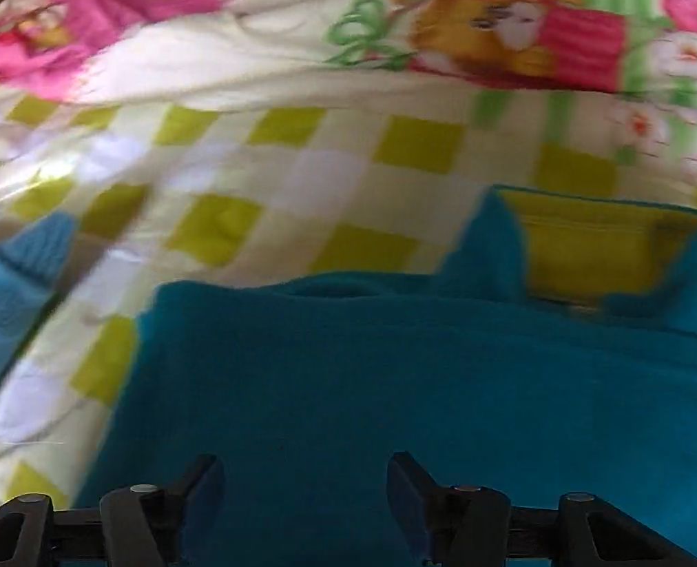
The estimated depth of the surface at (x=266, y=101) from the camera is 42.7 cm.
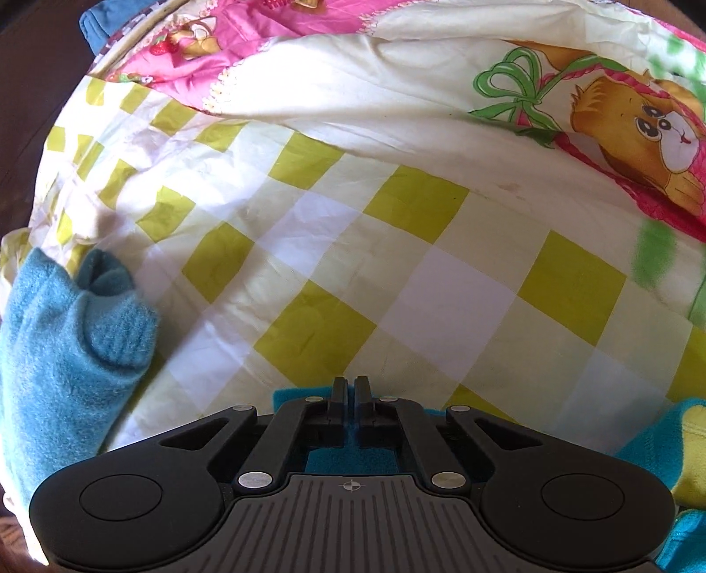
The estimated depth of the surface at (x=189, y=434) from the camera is 6.7 cm.
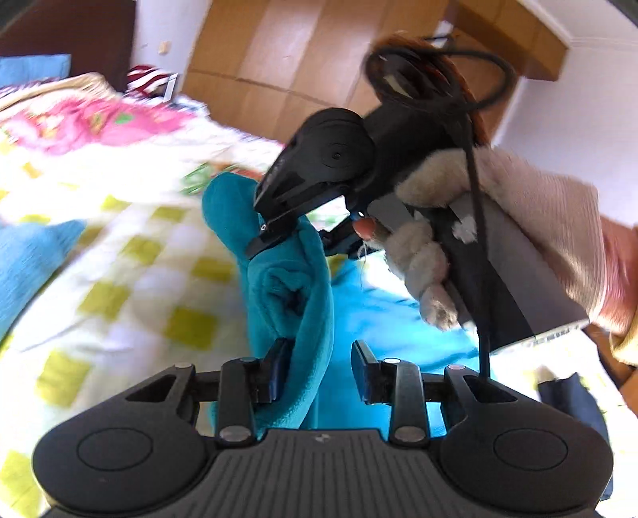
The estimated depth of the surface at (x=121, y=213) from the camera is 39.8 cm.
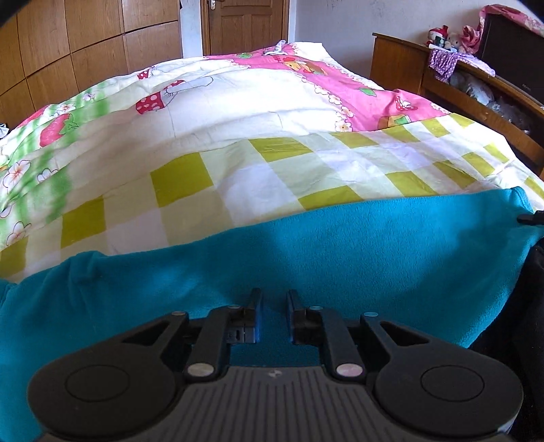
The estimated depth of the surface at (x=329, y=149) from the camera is 26.2 cm.
